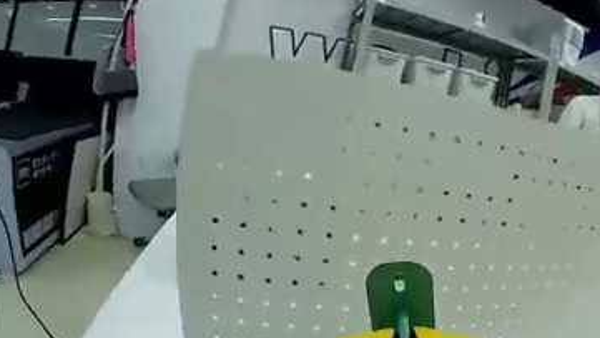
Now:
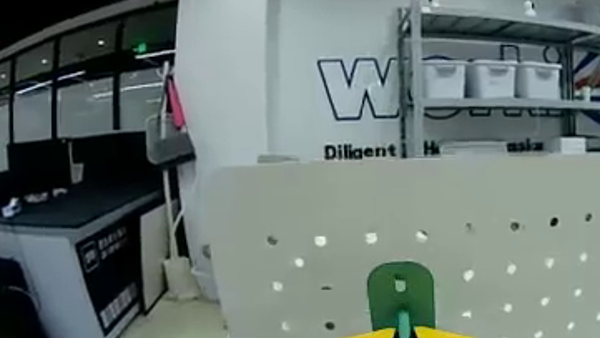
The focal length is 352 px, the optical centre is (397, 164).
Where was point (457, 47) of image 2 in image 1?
[403, 42]
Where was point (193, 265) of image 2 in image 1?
[115, 202]
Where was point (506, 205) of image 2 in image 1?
[374, 109]
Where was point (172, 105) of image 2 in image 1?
[126, 40]
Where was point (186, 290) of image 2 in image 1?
[104, 226]
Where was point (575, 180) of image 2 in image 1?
[425, 107]
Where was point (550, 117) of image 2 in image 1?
hidden
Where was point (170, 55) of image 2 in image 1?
out of view
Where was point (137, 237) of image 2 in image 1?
[68, 163]
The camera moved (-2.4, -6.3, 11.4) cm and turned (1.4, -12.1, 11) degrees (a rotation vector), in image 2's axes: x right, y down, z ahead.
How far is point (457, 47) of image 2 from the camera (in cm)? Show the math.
Same point in image 1: (403, 42)
Lens distortion: too large to triangulate
Depth by eye ≈ 261.2 cm
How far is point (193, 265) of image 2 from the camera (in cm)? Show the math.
Same point in image 1: (115, 202)
Lens distortion: too large to triangulate
Depth by eye ≈ 217.8 cm
